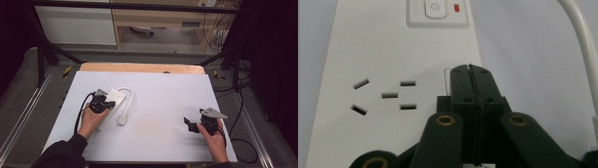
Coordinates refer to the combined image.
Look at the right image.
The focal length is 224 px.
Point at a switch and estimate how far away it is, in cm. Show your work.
Location: (435, 8)
Endpoints: (425, 7), (446, 7)
Size in the image = 446 − 425 = 21 px
Actual size ≈ 1.3 cm
Distance = focal length × actual size ÷ size in the image = 224 × 1.3 ÷ 21 = 13.9 cm
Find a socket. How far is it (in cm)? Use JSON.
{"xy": [383, 97], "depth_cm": 11.0}
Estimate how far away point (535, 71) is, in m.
0.158
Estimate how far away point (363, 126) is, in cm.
10.2
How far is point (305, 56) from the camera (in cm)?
14.2
